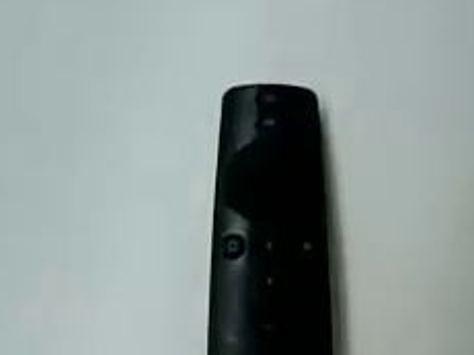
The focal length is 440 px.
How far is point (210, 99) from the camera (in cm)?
18.2
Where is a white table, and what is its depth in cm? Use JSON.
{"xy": [9, 200], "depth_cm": 17.5}
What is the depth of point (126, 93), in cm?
18.9
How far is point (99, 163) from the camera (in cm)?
17.6
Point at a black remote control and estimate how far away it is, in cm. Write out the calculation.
Pixel: (269, 280)
Edges: (209, 310), (332, 300)
Size in pixels = √((332 - 209)² + (310 - 300)²) = 123 px
Real size ≈ 3.5 cm
Depth = focal length · real size / size in pixels = 440 · 3.5 / 123 = 12.5 cm
